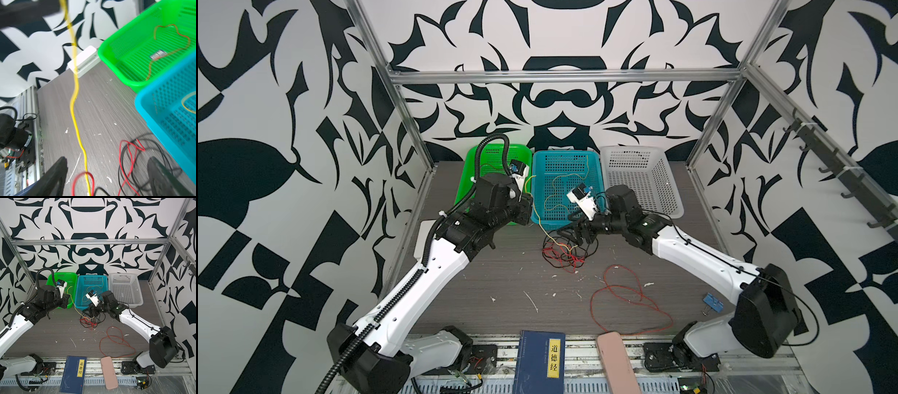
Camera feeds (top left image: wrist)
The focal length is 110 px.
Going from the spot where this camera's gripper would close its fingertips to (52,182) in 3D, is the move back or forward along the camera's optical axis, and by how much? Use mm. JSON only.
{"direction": "back", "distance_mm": 27}

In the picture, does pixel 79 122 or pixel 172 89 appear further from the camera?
pixel 79 122

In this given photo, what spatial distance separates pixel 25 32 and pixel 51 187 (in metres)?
0.600

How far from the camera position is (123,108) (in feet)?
1.134

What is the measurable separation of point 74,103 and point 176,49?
1.383ft

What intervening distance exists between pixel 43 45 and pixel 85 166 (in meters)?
0.527

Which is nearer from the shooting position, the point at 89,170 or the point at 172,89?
the point at 172,89

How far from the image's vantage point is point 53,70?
2.100 ft

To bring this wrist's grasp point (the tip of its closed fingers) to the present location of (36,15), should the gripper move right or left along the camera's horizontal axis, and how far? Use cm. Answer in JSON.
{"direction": "left", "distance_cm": 6.1}

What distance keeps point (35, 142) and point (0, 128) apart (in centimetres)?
11.7

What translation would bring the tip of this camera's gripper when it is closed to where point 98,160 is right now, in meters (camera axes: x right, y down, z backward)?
(-0.009, 0.108, -0.206)

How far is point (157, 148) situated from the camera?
25.2cm

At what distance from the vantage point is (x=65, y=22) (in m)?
0.532

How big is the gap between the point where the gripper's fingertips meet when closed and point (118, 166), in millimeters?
212

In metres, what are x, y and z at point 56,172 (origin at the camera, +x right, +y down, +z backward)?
(-0.026, 0.043, -0.072)

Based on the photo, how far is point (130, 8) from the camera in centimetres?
59.8

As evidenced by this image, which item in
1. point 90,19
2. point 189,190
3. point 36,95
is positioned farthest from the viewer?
point 36,95

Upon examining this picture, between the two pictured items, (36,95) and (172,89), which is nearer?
(172,89)

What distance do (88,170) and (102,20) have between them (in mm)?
633

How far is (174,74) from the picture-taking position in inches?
8.98

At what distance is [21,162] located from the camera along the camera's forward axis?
390 mm

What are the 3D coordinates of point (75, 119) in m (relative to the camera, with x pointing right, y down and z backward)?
(-0.078, 0.073, -0.406)

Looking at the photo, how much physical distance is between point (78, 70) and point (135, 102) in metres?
0.345

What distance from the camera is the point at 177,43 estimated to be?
0.379 metres

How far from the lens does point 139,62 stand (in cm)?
40.9

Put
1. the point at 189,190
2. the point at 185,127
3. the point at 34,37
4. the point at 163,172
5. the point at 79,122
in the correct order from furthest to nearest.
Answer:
the point at 34,37
the point at 79,122
the point at 185,127
the point at 189,190
the point at 163,172

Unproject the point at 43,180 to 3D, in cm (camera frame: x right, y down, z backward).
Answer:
(-3.1, 4.5, -6.7)
